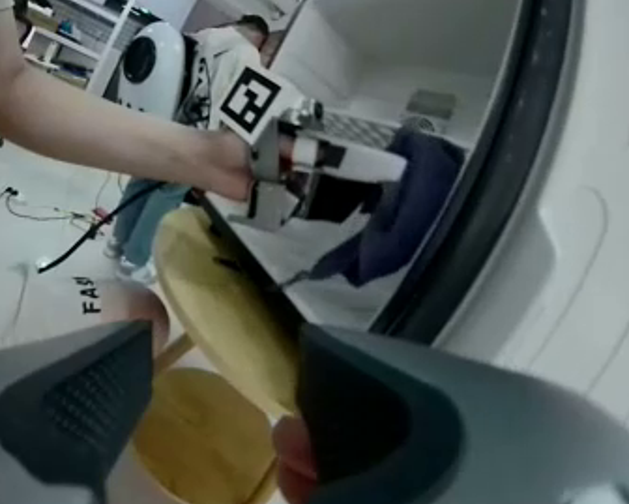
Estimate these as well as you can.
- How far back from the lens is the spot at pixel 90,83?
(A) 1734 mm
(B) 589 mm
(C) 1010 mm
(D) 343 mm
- A
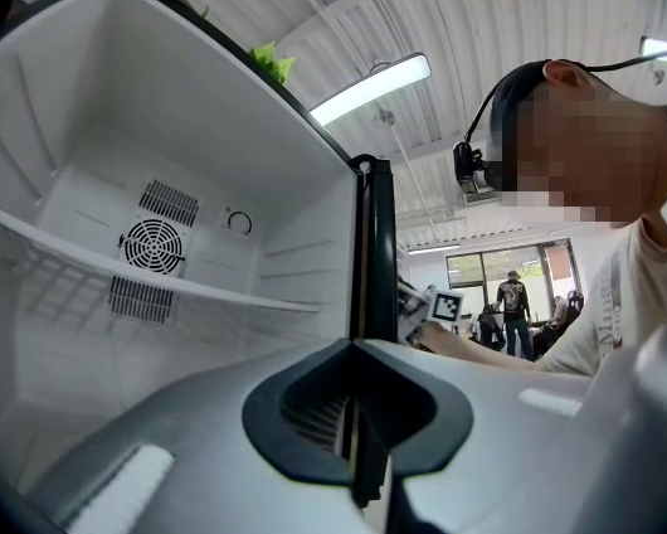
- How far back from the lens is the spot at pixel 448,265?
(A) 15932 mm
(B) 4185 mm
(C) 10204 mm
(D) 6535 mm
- B
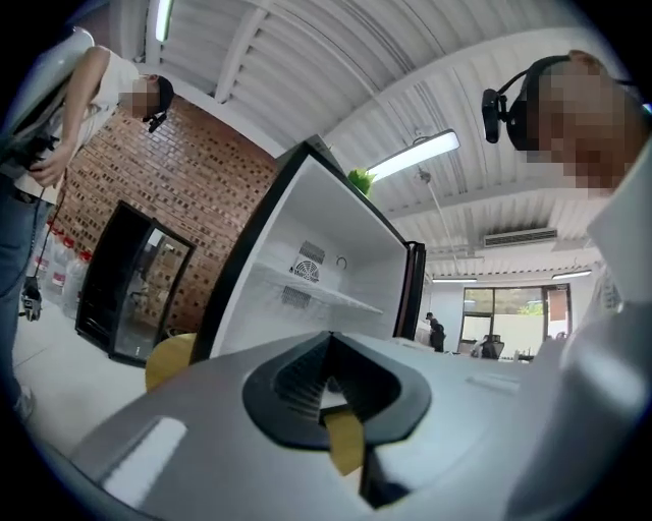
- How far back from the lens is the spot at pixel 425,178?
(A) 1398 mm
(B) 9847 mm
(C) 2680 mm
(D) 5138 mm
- A
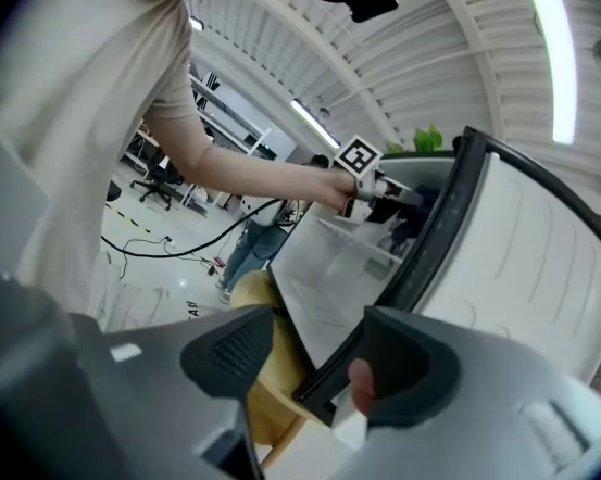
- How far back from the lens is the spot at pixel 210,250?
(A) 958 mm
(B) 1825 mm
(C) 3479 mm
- B
